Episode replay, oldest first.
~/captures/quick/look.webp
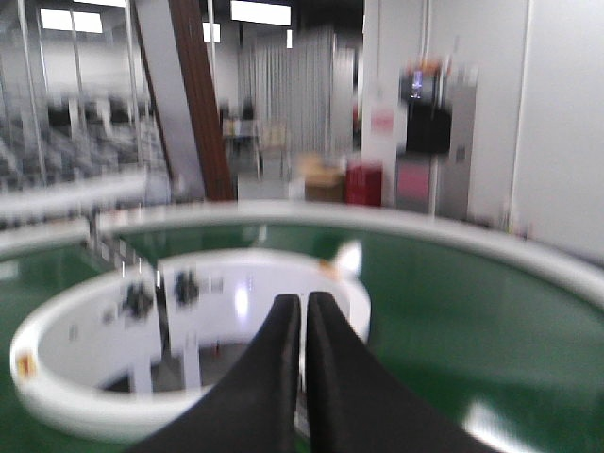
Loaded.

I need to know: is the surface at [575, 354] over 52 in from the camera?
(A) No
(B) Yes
(A)
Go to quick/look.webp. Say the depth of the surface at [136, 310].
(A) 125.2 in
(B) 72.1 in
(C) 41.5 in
(C)
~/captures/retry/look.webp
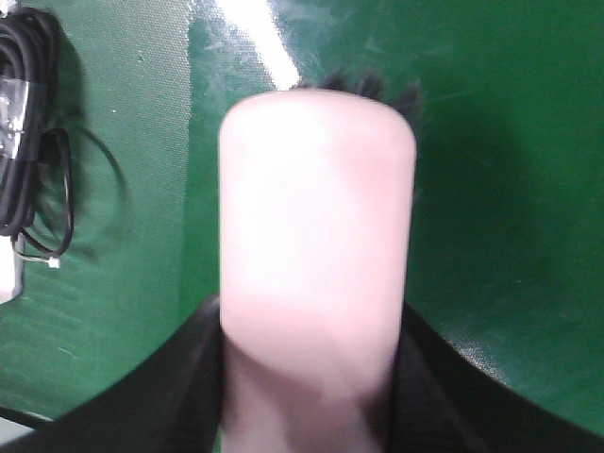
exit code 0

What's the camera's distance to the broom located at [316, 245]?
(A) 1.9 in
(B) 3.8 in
(B)
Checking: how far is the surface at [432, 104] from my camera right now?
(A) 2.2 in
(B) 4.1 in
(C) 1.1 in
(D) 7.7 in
(D)
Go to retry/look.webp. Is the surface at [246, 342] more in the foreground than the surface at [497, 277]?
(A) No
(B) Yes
(B)
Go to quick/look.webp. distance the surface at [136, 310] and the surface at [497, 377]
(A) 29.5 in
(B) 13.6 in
(A)
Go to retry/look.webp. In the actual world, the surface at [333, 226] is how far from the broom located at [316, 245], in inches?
0.2 in
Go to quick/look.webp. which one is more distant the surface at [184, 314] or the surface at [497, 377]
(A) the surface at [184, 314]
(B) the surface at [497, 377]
(A)
